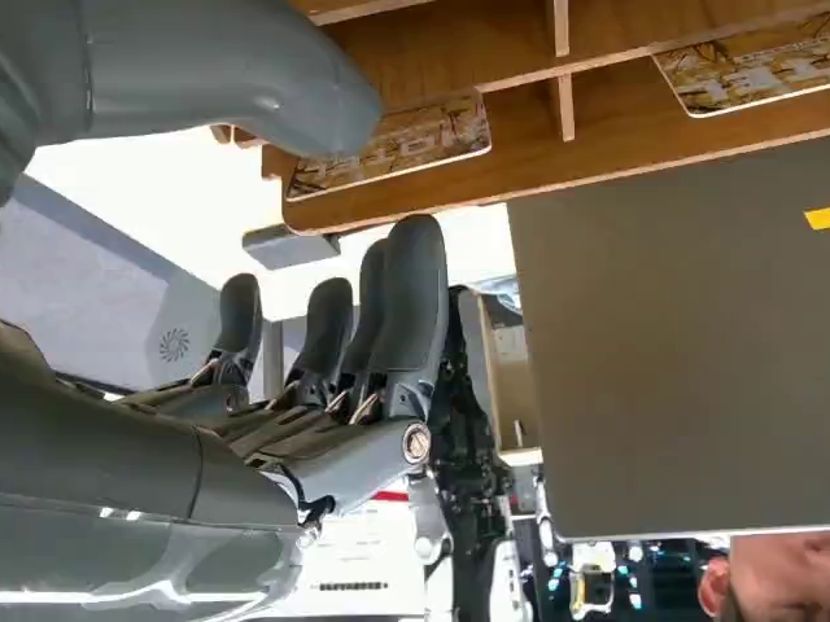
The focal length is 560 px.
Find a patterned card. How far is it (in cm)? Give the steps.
Location: (436, 135)
Edges: (295, 170), (487, 121)
Size in the image = √((487 − 295)² + (170 − 121)²) = 198 px
True size ≈ 5.3 cm
Distance = focal length × true size ÷ size in the image = 560 × 5.3 ÷ 198 = 15.0 cm
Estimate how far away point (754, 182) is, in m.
0.293
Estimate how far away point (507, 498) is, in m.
2.253
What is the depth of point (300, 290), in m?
0.586
